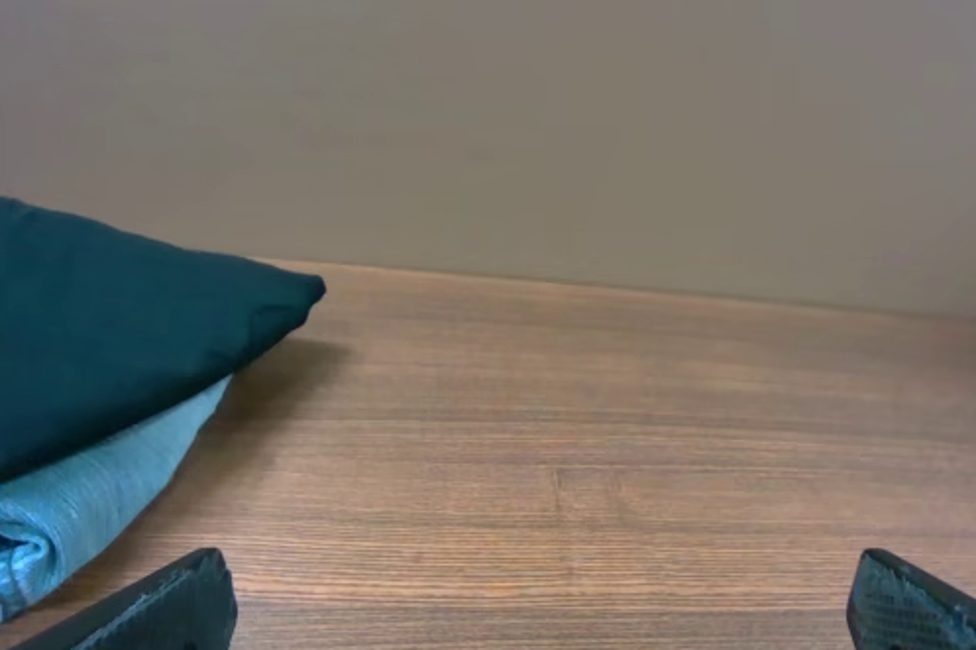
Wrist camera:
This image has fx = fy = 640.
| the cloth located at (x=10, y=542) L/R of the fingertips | Left |
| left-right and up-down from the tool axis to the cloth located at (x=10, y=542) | Left 8.1in / down 3.9in |
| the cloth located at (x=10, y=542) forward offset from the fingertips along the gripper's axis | 4.5in |
